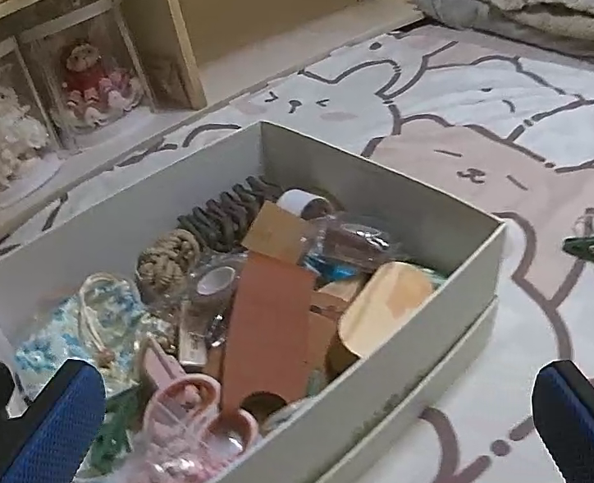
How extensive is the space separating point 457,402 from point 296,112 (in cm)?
51.8

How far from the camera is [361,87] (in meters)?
0.775

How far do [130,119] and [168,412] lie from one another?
0.605m

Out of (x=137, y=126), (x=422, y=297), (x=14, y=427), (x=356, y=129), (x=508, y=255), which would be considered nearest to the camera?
(x=14, y=427)

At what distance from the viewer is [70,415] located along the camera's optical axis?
92mm

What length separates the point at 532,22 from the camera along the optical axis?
0.802 m

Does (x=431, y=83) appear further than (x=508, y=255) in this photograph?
Yes

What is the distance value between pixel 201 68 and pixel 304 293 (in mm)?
758

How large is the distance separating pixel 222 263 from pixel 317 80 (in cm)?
52.8

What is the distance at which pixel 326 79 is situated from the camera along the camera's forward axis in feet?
2.639

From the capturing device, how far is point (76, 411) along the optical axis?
3.74 inches

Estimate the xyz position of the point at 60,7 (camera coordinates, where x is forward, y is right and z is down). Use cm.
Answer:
(62.1, -34.7, -33.2)

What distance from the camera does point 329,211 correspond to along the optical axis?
42.9cm

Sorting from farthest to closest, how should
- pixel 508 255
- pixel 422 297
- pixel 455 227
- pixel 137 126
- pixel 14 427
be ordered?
pixel 137 126, pixel 508 255, pixel 455 227, pixel 422 297, pixel 14 427

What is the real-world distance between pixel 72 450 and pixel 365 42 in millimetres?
926

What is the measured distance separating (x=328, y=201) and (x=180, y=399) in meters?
0.235

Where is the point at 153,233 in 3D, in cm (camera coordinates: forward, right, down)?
(44.1, -12.8, -0.6)

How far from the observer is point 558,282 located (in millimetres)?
405

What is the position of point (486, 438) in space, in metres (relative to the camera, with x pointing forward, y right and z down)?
(0.304, 0.125, 0.132)

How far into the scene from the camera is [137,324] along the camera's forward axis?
335 mm

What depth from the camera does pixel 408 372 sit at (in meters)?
0.287

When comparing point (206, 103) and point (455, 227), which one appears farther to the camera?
point (206, 103)

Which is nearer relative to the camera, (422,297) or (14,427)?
(14,427)
